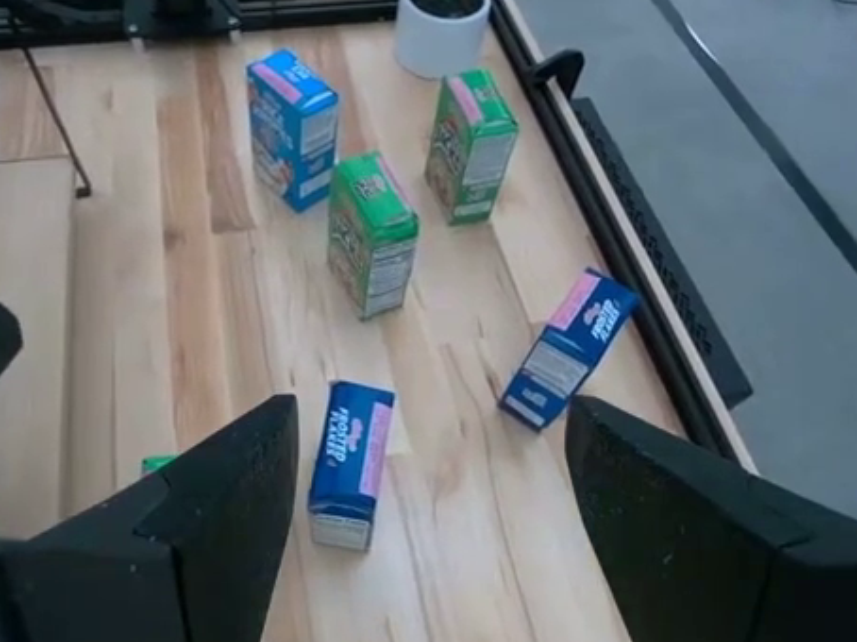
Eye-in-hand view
Relative to the green cereal box at (474, 133), the gripper is on the left.
The side of the image the green cereal box at (474, 133) must move toward to reach the blue cereal box at (293, 101) is the left.
Gripper direction (vertical, image) to get closer to the green cereal box at (474, 133): up.
